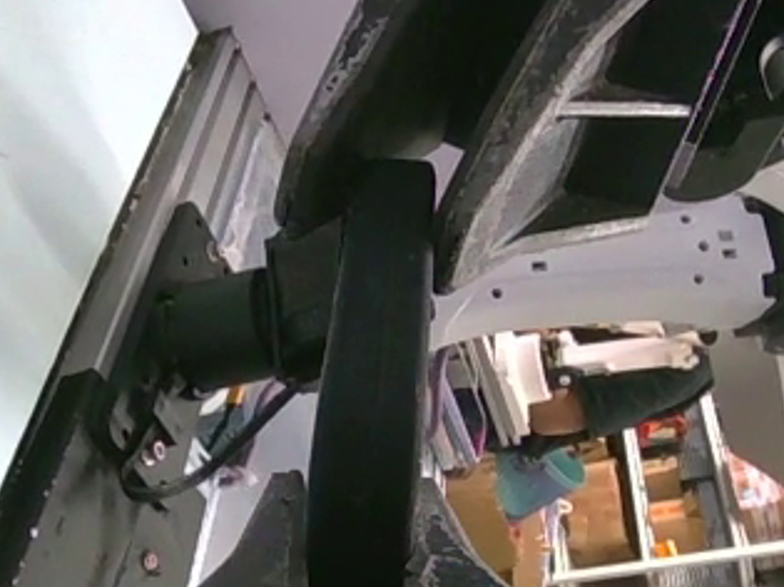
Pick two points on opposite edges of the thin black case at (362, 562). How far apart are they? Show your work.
Actual size ≈ 1.1 cm
Endpoints: (308, 559), (405, 566)
Size in pixels = √((405 - 308)² + (566 - 559)²) = 97 px
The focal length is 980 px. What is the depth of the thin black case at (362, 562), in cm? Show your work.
Depth = focal length · actual size / size in pixels = 980 · 1.1 / 97 = 11.1 cm
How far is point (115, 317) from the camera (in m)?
0.503
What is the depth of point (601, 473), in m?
4.354
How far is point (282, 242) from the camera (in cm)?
51.0
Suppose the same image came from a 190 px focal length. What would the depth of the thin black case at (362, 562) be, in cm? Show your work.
Depth = focal length · actual size / size in pixels = 190 · 1.1 / 97 = 2.2 cm
